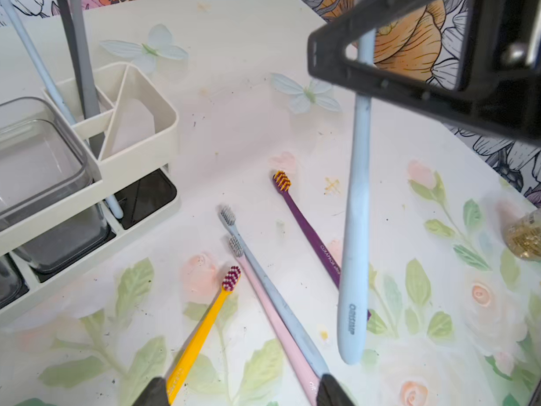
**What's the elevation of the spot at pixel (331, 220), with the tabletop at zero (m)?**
0.000

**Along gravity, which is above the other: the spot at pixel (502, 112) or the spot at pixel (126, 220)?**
spot at pixel (502, 112)

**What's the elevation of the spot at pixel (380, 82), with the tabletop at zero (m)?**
0.217

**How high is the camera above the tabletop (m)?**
0.280

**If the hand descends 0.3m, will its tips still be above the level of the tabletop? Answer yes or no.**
no

